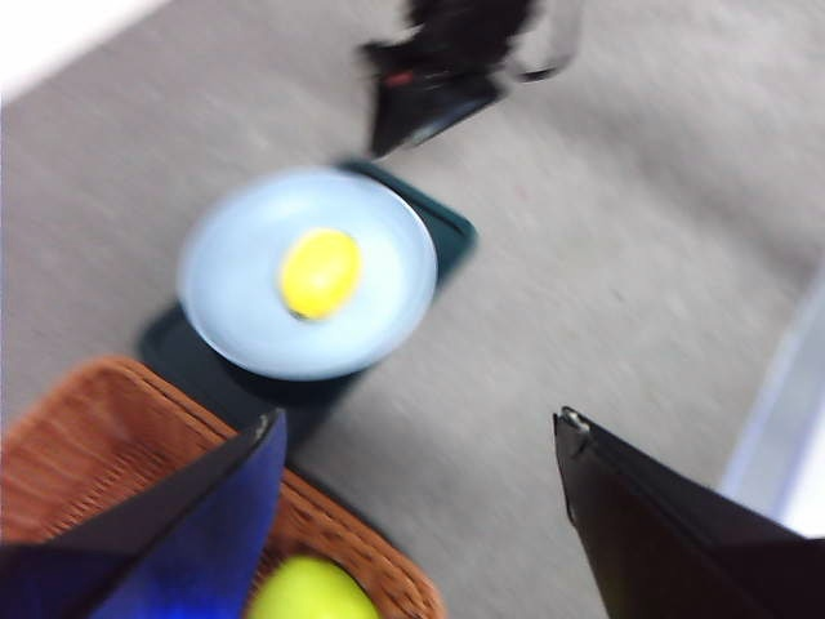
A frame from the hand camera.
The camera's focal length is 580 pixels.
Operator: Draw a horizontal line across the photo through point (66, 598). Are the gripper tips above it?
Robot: yes
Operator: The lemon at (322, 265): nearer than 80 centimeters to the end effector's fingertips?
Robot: yes
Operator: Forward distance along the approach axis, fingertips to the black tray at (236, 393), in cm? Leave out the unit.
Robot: 28.3
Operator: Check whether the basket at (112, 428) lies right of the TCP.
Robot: no
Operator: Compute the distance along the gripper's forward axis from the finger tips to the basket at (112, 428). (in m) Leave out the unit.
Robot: 0.252
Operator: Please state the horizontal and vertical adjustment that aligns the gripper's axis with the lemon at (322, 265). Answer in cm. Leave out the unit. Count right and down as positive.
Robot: -7.5, 5.1
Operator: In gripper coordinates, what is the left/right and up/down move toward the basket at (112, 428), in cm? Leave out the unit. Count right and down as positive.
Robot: -22.3, 15.7
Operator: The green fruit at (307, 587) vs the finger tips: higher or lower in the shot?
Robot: lower
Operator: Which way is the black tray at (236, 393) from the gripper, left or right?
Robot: left
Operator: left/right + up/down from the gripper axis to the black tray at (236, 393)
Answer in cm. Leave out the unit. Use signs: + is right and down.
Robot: -14.2, 14.6
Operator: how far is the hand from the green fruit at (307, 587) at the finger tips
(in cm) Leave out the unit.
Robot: 6.8
